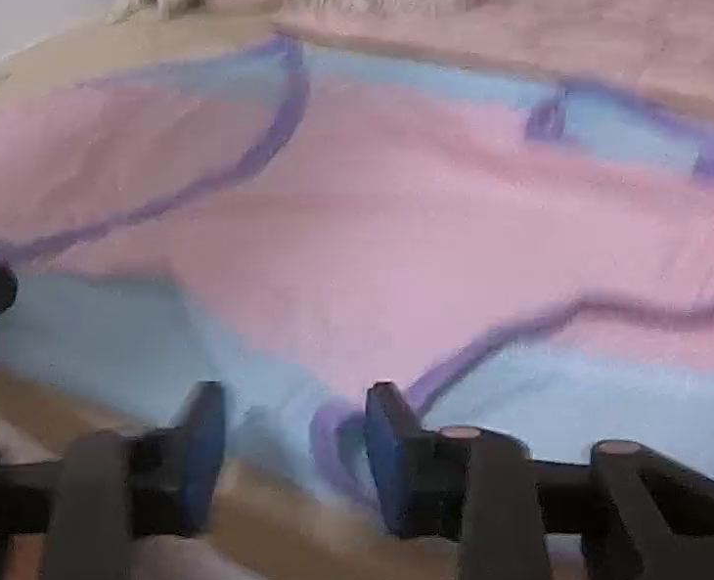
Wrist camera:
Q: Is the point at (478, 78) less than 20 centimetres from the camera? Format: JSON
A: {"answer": false}
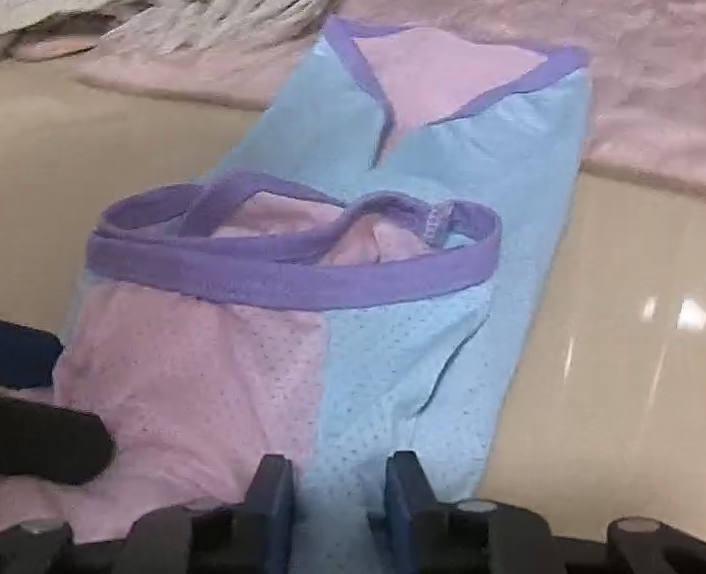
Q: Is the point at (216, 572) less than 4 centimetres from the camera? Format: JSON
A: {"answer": false}
